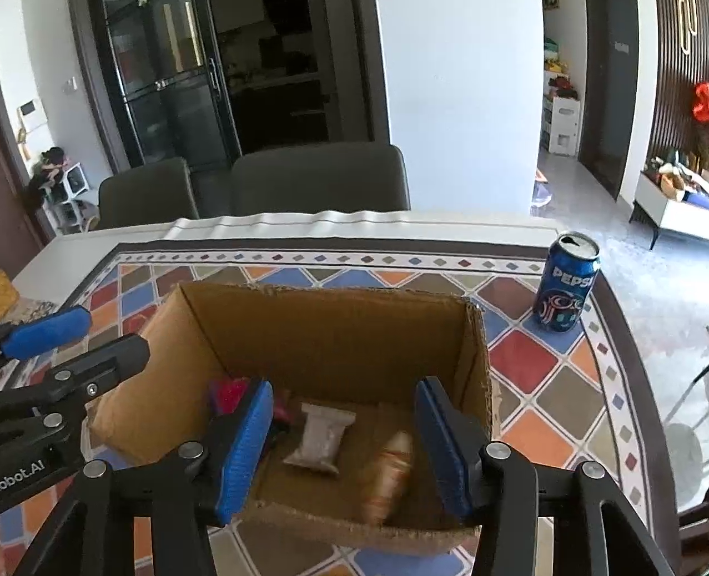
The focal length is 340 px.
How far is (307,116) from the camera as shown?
3048 mm

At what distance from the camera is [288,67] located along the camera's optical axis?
287.7 cm

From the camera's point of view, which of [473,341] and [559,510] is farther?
[473,341]

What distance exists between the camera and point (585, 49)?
2011 millimetres

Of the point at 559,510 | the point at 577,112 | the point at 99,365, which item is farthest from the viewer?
the point at 577,112

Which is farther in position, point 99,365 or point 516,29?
point 516,29

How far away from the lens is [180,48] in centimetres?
117.6

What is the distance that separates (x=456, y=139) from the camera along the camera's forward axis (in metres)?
1.20

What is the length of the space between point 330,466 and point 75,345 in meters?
0.48

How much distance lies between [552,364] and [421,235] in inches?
11.86

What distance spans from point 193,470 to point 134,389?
0.18 m

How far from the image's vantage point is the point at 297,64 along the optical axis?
2852mm

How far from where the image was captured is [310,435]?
0.28m

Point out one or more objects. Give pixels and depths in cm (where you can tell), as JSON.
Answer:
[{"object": "open cardboard box", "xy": [328, 338], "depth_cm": 26.1}, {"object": "golden biscuit bag", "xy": [389, 471]}, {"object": "blue Pepsi can", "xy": [567, 282], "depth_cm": 31.6}, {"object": "pink snack packet", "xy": [228, 393]}, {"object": "small beige packet", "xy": [320, 438], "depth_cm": 27.5}]

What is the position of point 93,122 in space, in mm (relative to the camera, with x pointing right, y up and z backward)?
(-1453, 939, -1337)

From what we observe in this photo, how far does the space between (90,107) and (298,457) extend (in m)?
2.08

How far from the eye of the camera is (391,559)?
0.685 feet

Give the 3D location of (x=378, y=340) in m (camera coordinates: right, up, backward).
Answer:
(0.018, -0.039, -0.252)
